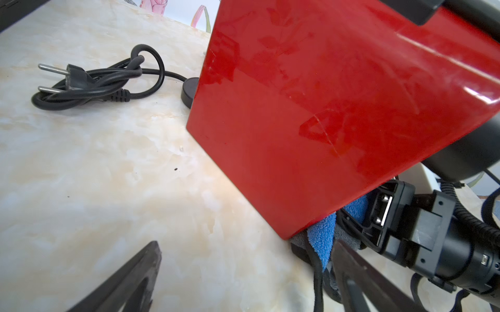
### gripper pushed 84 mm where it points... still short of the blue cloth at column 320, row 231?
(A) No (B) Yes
(A) No

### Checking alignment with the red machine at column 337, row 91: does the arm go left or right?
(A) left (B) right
(B) right

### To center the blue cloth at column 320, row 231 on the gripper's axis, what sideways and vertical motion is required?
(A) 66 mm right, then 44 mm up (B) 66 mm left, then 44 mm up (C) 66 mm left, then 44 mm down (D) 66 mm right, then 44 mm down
(D) 66 mm right, then 44 mm down

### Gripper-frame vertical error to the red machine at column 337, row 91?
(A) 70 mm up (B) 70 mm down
(A) 70 mm up

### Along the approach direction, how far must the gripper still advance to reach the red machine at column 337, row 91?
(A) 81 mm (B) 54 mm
(B) 54 mm

